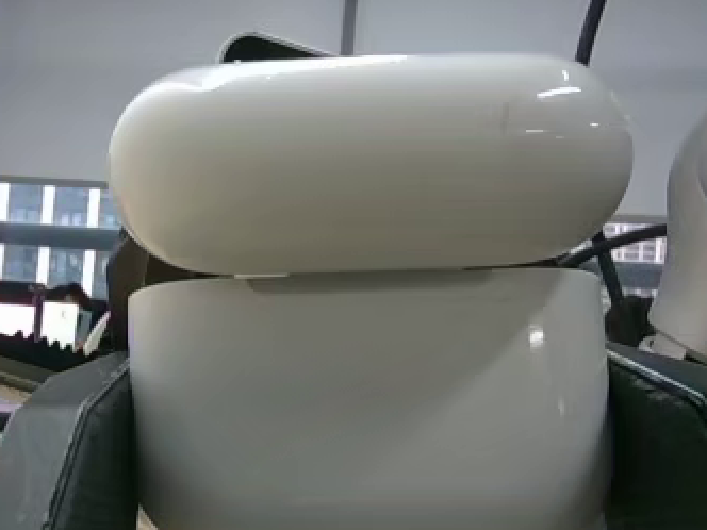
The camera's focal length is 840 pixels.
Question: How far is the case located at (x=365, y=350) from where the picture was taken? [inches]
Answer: Roughly 3.4 in.

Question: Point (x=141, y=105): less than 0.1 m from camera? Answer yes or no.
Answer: yes

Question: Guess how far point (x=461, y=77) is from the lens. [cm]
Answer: Point (x=461, y=77) sits about 8.3 cm away.

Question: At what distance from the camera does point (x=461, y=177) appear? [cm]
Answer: It's about 8.1 cm away.

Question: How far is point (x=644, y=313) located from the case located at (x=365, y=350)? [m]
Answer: My estimate is 0.286 m.

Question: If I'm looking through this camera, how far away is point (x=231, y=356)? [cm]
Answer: It's about 8.6 cm away.

